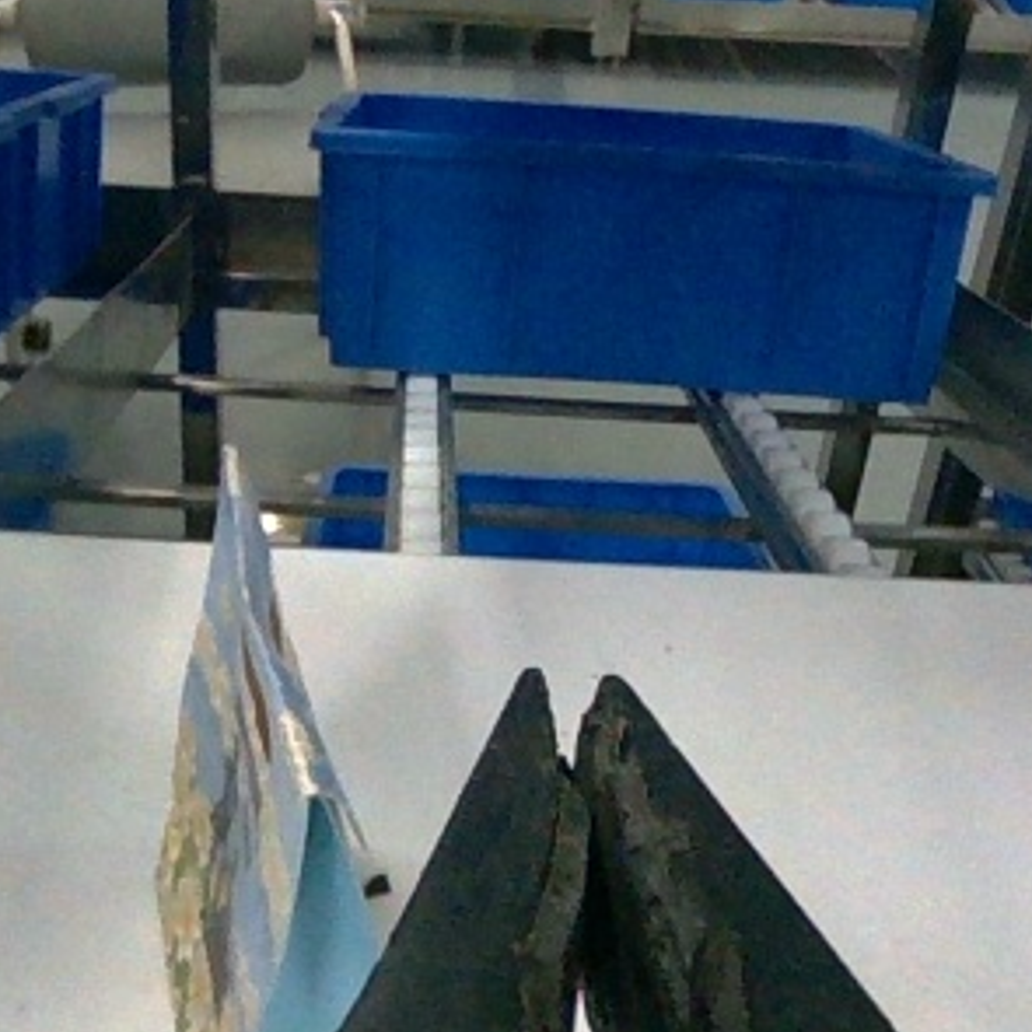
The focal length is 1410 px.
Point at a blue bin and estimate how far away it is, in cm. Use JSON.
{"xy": [522, 239], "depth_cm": 97.1}
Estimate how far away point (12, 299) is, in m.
1.009
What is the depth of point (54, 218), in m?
1.105
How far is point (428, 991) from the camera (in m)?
0.070
